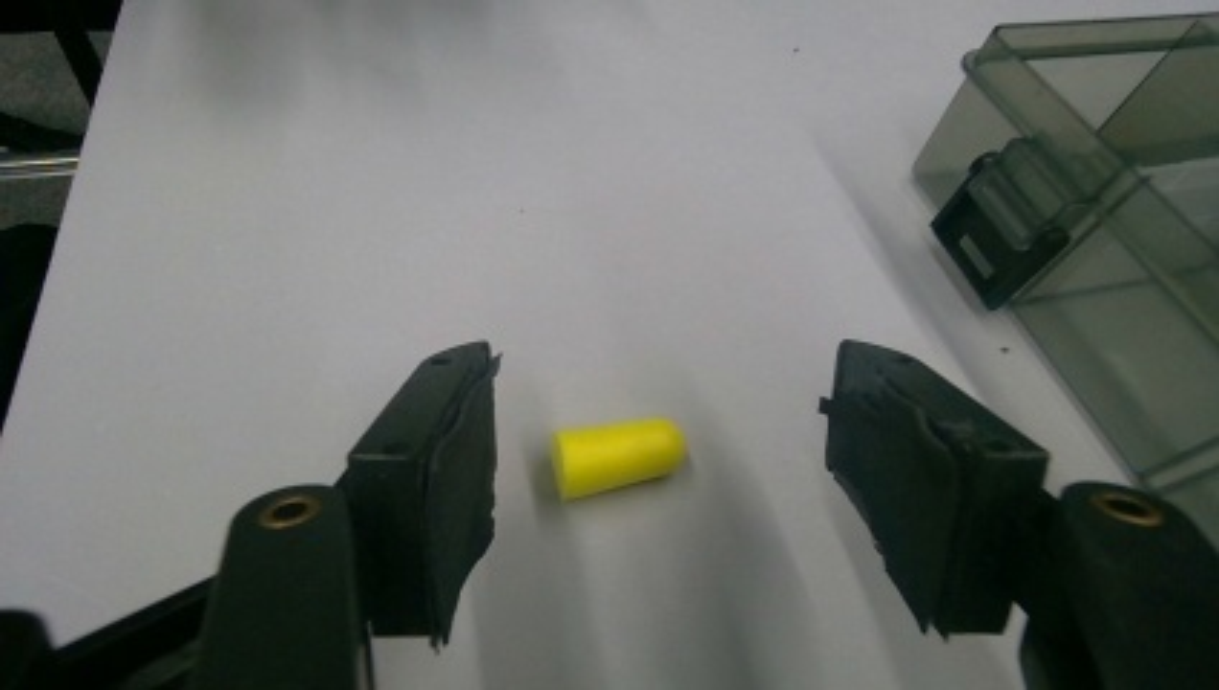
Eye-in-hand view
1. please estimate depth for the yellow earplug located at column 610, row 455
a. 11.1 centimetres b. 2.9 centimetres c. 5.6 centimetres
a
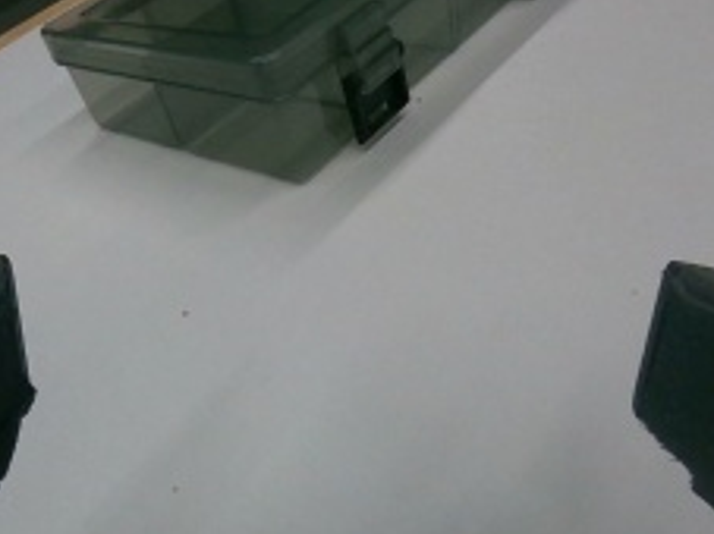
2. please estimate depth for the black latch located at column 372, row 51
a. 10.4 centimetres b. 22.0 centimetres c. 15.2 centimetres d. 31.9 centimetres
b
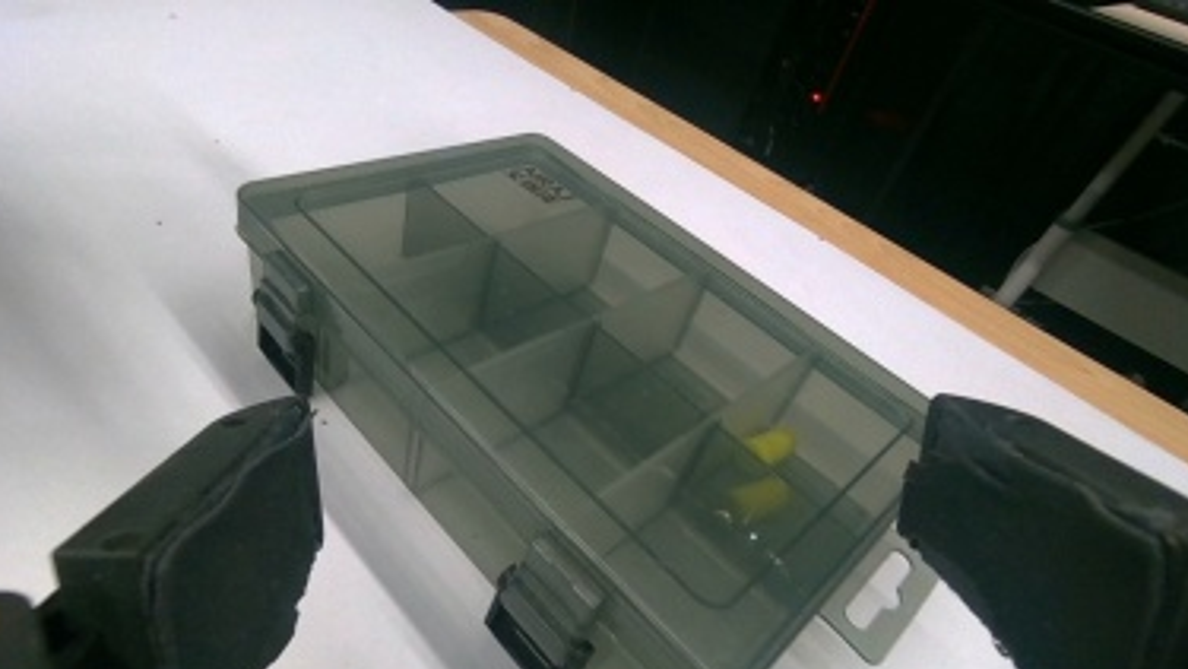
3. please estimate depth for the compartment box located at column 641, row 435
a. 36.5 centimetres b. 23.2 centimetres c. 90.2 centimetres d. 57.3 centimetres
b
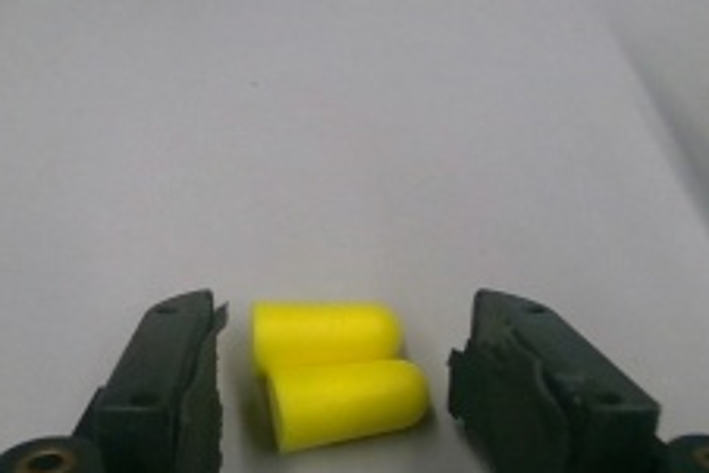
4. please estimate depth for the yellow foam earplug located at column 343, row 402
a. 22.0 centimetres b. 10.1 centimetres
b
